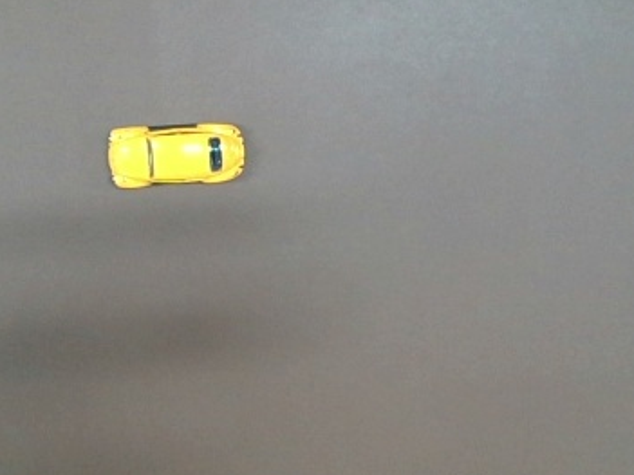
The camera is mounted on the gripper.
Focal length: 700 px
**Question:** Let me know whether point (466, 347) is farther from the camera than 10 inches. True or false?
**Answer:** true

**Question:** Can you measure point (584, 362) to point (293, 468)?
**Answer:** about 10.4 inches

**Question:** Length of the straight line joining point (31, 29) and point (298, 71)?
**Answer:** about 8.3 inches

**Question:** Depth estimate for point (270, 315), please.
**Answer:** about 23.0 inches

**Question:** Tell me how far into the scene point (443, 102) sits, measured from the camera.
**Answer:** about 21.7 inches

**Question:** Depth estimate for point (293, 468), please.
**Answer:** about 24.0 inches

